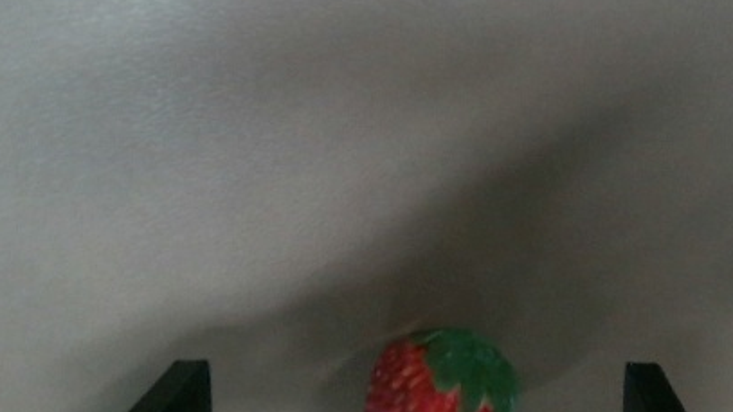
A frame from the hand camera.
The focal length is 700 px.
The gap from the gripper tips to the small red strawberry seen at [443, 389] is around 1.7 cm.
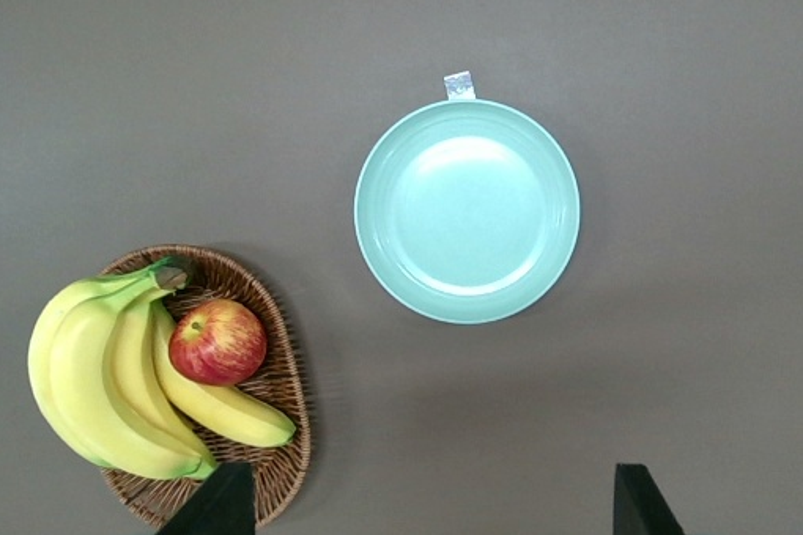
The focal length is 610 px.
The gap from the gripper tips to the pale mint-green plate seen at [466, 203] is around 40.0 cm.
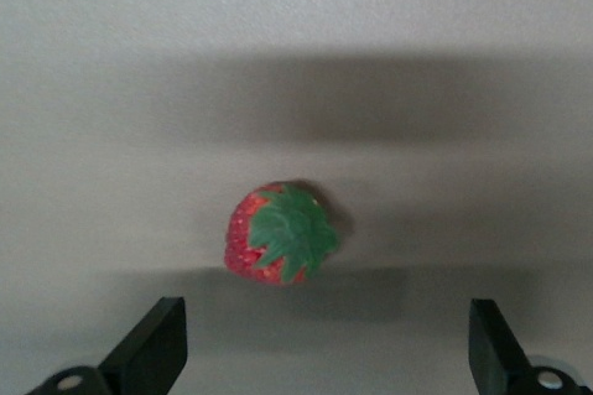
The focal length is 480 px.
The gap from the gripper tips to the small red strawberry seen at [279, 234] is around 3.9 cm.
